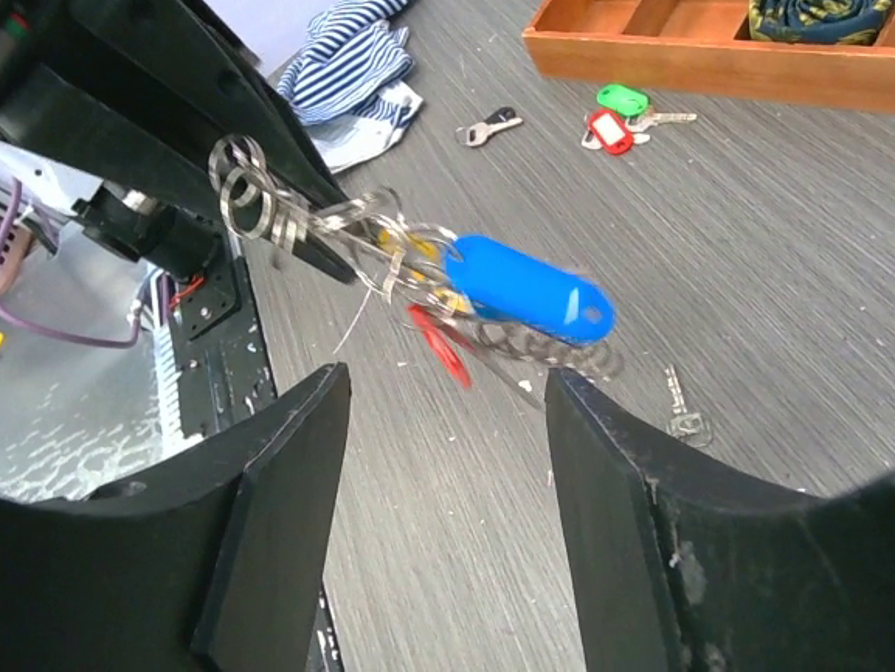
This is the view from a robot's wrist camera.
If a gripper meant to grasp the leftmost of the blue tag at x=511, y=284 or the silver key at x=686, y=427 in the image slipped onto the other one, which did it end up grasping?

the silver key

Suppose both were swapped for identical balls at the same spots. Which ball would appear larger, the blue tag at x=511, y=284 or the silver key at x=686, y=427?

the blue tag

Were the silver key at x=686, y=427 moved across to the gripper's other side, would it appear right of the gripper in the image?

no

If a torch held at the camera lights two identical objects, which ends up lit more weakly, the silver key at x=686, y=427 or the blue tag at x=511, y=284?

the silver key

